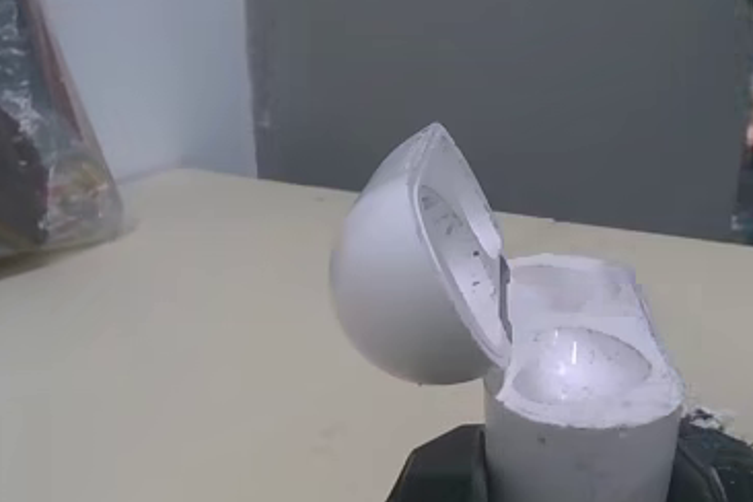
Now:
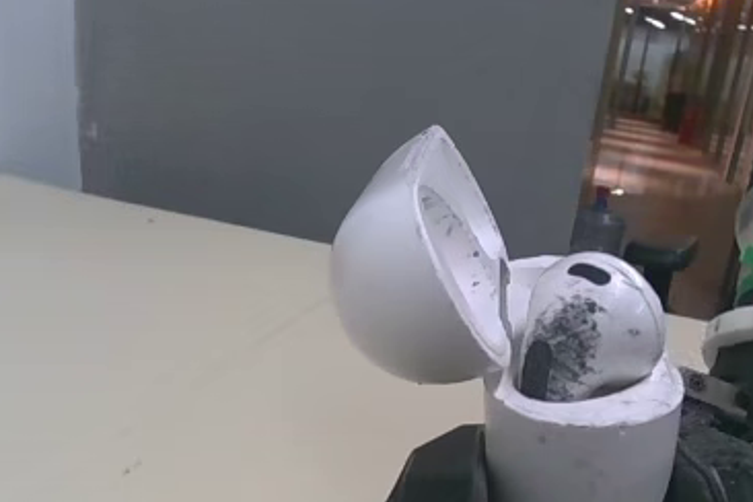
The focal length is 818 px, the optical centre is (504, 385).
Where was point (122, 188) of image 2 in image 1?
[293, 173]
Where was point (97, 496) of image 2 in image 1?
[293, 459]
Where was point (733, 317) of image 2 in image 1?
moved
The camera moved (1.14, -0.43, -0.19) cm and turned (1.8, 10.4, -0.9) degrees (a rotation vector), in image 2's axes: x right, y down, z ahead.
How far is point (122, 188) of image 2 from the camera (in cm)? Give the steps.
Match in image 1: (293, 173)
Lens distortion: small
With the camera's turn undone = (293, 173) rotated by (-1.8, -10.4, 0.9) degrees = (131, 182)
Disparity in x = 131 - 122 = 9 px, too small to triangulate
Depth by eye ≈ 80.2 cm
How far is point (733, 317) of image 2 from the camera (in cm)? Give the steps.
Match in image 1: it moved, so can't triangulate
Depth by eye ≈ 28.6 cm
